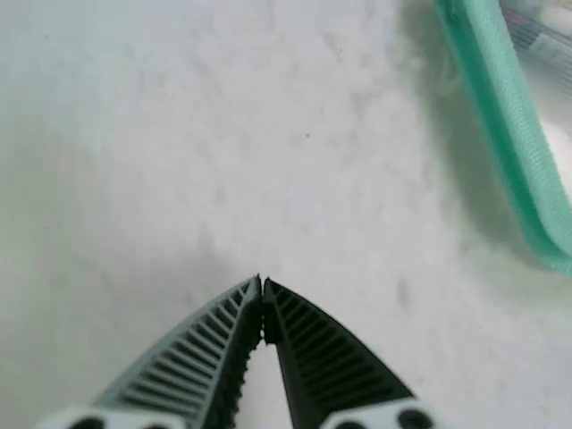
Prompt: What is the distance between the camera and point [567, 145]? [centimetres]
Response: 16.1 cm

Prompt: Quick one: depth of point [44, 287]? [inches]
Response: 6.7 in

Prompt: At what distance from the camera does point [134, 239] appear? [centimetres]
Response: 17.1 cm

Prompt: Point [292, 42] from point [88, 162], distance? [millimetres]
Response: 106 mm

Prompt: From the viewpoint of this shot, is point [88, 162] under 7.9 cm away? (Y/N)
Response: N

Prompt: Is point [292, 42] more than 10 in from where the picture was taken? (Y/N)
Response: N

